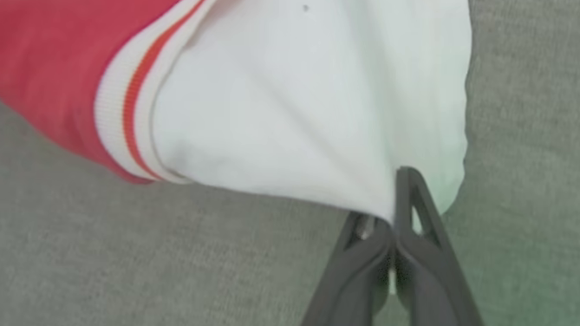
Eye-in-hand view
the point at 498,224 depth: 13.1 centimetres.
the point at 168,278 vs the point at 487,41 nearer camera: The point at 487,41.
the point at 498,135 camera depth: 13.5 centimetres.
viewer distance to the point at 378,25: 13.6 centimetres.
